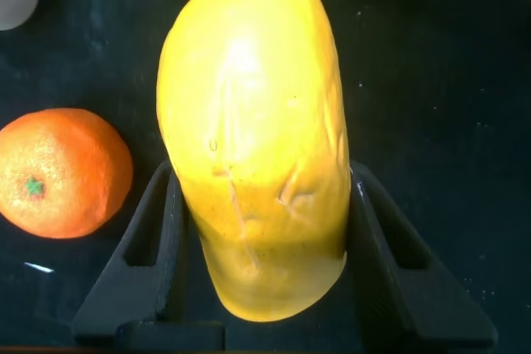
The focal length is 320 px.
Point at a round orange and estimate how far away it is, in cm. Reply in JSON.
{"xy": [57, 173], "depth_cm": 15.9}
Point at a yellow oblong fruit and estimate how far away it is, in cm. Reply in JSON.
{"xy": [251, 148], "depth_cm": 9.0}
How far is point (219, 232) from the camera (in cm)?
10.7
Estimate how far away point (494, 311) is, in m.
0.230
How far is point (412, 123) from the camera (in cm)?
19.5
